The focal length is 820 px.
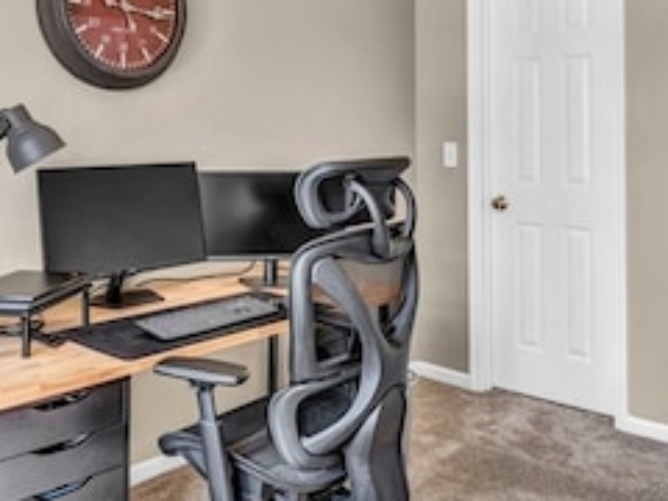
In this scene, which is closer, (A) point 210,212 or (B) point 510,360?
(A) point 210,212

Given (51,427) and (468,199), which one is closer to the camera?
(51,427)

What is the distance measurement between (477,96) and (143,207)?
187 cm

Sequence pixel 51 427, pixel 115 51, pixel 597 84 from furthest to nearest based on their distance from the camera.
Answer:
pixel 597 84 → pixel 115 51 → pixel 51 427

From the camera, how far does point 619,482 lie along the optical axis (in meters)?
3.07

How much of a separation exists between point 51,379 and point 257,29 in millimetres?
1820

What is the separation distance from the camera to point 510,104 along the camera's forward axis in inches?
148

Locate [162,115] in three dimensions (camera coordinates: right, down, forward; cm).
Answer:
(-62, -50, 296)

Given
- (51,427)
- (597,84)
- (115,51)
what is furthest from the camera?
(597,84)

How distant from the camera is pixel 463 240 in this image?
402cm

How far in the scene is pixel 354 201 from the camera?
1.93 meters

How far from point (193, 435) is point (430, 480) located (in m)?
1.30

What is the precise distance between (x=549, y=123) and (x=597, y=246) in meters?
0.58

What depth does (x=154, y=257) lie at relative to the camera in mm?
2649

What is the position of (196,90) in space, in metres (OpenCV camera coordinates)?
(-0.52, -0.61, 3.07)

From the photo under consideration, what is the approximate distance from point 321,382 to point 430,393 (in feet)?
7.25

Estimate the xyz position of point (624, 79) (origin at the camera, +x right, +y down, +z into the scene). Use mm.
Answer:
(1216, -722, 3349)

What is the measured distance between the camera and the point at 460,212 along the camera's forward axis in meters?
4.02

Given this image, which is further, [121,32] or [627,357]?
[627,357]

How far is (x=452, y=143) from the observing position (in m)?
4.00

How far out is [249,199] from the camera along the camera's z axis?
9.61ft

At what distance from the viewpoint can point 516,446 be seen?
3.40 meters

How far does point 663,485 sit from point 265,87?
6.90ft
